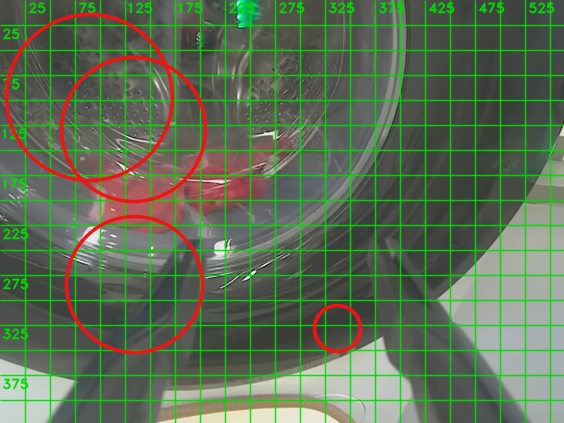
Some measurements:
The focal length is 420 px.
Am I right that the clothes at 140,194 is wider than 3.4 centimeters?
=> Yes
